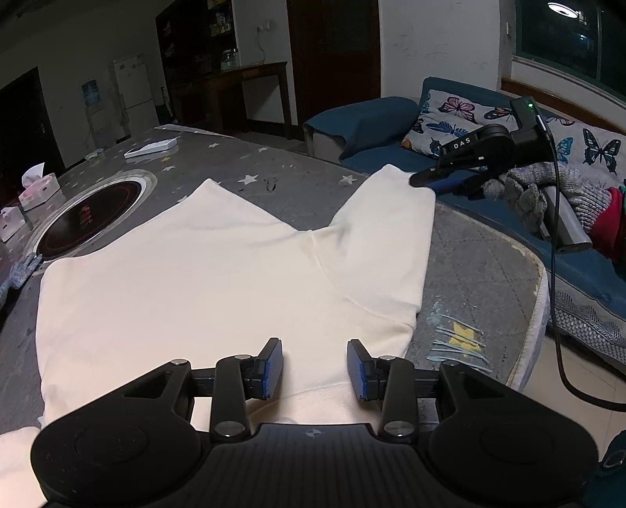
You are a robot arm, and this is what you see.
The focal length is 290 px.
what depth is the surface at (x=127, y=131) at
[cm] Roughly is fine. Spell it out. -> three hundred thirty-four centimetres
If you measured from the camera, would the surface at (x=398, y=146) or the surface at (x=444, y=221) be closer? -> the surface at (x=444, y=221)
Work out how far the surface at (x=502, y=259) is from the camera's viewpoint. [cm] Roughly is fine. Spell it out. -> twenty-three centimetres
Tell me the distance from the viewpoint to the surface at (x=381, y=266). [cm] Roughly is fine. Spell it out. -> twenty-three centimetres
